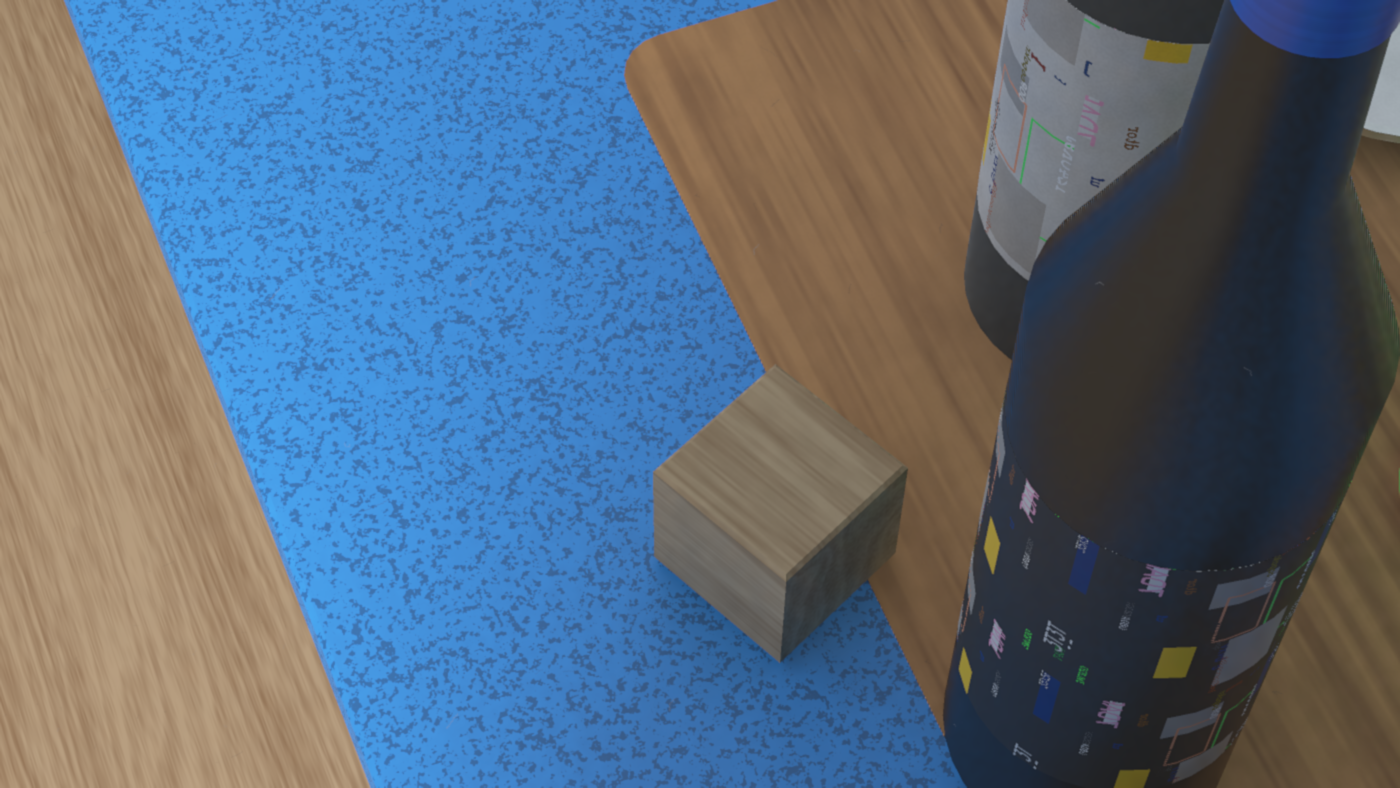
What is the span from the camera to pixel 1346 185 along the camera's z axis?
454 millimetres

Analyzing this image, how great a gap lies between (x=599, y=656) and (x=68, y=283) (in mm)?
1290

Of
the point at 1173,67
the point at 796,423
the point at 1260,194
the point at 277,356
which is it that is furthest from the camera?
the point at 277,356

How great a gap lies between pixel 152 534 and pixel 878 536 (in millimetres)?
1170

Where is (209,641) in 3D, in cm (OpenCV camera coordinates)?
(-33.8, 17.1, 170.0)

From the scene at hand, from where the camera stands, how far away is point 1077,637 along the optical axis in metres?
0.547

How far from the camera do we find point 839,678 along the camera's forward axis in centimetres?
66.4

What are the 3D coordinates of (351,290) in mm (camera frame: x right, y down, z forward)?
(-104, -31, 734)

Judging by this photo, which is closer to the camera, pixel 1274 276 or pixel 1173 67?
pixel 1274 276

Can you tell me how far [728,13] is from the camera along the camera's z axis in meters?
0.795

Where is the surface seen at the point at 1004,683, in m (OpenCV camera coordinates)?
(0.073, 0.069, 0.588)

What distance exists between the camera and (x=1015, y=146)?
0.654 meters

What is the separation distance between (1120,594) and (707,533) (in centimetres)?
14.8

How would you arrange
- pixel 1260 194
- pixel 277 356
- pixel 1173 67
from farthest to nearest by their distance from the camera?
pixel 277 356
pixel 1173 67
pixel 1260 194

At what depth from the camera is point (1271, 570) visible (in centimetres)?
51.8

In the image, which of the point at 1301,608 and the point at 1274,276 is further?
the point at 1301,608

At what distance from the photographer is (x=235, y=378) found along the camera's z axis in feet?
2.349

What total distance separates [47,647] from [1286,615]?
4.231ft

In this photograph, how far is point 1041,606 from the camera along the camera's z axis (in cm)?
54.8

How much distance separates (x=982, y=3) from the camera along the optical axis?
797 millimetres

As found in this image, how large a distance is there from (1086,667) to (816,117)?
26.6 centimetres

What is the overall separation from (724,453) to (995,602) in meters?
0.103

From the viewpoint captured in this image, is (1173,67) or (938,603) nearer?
(1173,67)
